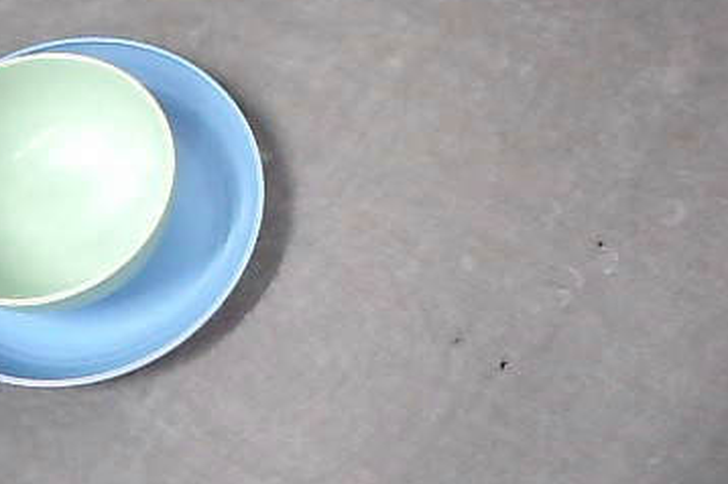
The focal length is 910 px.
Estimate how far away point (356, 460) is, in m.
0.43
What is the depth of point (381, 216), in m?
0.48
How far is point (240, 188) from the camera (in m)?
0.48
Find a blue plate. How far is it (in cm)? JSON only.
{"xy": [37, 348], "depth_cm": 46.3}
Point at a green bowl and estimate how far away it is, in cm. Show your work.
Location: (33, 171)
Edges: (34, 55), (34, 306)
Apparent size = 306 - 55 = 251 px
Actual size ≈ 12.5 cm
Distance = focal length · actual size / apparent size = 910 · 12.5 / 251 = 45.3 cm
